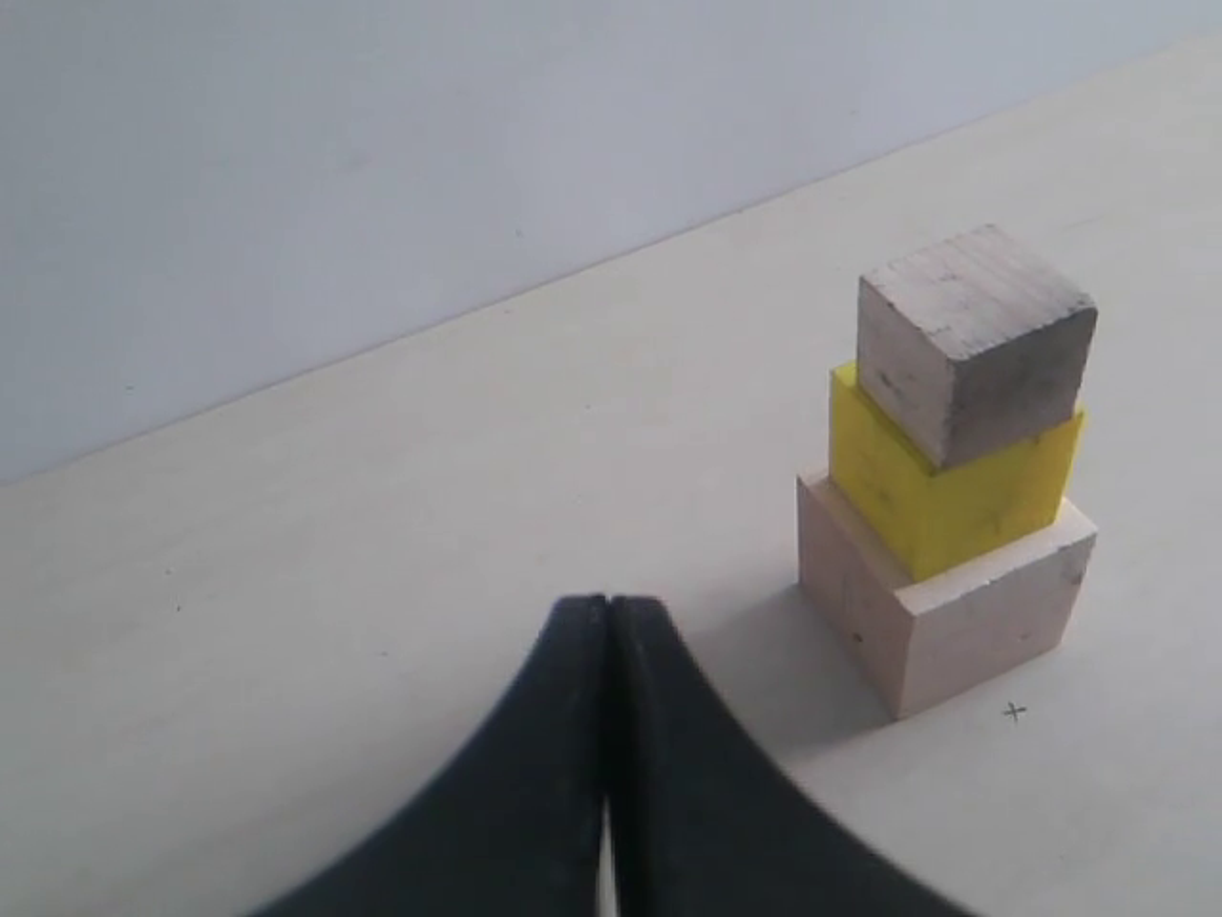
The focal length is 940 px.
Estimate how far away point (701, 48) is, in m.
0.58
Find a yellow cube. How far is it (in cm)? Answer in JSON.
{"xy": [936, 516], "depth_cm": 32.3}
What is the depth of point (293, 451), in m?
0.56
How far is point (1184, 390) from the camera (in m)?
0.49
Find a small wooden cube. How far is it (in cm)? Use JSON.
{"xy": [974, 333], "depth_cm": 27.7}
